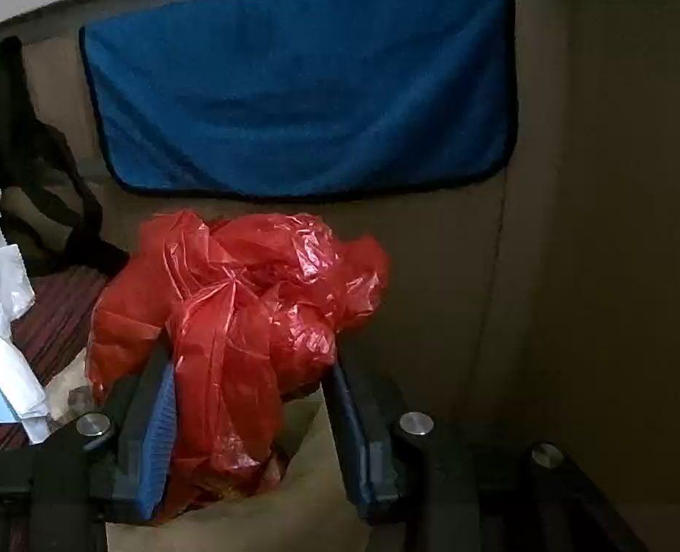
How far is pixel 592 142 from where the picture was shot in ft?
0.933

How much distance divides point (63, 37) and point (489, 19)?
1.216ft

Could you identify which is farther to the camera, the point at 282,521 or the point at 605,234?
the point at 605,234

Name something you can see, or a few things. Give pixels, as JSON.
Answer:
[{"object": "crumpled red plastic bag", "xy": [235, 290]}]

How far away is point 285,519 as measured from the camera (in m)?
0.216

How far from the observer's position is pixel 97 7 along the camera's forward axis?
0.301 meters

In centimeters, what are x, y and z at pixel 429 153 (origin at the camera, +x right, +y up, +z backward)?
(7.2, 9.3, -33.9)

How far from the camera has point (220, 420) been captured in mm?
99

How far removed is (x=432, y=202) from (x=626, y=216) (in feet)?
0.554

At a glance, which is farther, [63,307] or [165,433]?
[63,307]

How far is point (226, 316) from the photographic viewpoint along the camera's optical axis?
99mm

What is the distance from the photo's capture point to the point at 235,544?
0.201 meters

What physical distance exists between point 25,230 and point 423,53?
471 millimetres

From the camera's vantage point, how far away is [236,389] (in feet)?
0.322

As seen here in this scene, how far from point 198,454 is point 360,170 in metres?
0.286

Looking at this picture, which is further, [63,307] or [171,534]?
[63,307]

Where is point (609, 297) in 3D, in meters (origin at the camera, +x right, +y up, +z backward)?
(0.188, -0.020, -0.273)

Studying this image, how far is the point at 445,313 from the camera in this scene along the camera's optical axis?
432 mm
